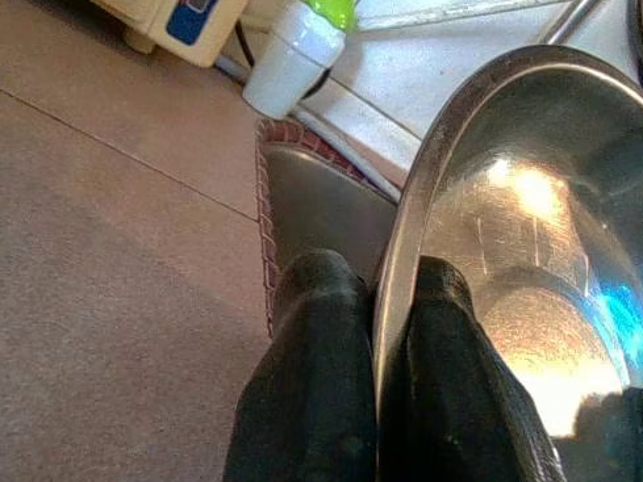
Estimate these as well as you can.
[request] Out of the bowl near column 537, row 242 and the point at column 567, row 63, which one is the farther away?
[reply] The bowl near column 537, row 242.
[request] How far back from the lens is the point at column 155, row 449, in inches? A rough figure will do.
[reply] 5in.
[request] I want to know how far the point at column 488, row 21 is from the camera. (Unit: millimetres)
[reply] 490mm.
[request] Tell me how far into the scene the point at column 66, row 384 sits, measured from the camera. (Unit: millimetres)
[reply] 131mm.
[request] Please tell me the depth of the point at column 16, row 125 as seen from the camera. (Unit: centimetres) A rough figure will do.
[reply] 20cm.
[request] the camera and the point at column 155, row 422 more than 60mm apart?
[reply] Yep.
